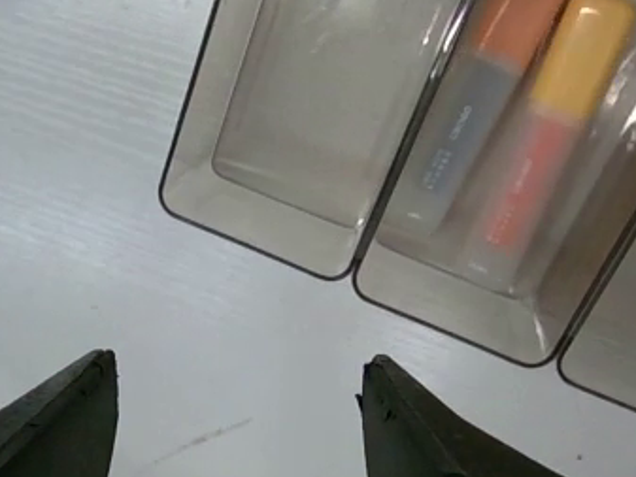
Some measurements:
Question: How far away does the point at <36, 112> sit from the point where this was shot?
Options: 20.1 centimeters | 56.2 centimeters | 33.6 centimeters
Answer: 33.6 centimeters

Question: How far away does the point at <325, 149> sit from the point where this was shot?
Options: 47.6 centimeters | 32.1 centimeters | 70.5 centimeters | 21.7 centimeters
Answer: 32.1 centimeters

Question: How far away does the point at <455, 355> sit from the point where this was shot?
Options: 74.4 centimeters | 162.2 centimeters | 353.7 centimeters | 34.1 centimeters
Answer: 34.1 centimeters

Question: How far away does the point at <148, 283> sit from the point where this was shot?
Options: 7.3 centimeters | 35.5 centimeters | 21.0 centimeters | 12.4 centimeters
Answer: 35.5 centimeters

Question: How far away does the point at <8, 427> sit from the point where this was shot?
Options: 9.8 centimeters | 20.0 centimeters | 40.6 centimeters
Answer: 9.8 centimeters

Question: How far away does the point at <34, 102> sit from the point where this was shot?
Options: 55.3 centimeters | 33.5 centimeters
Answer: 33.5 centimeters

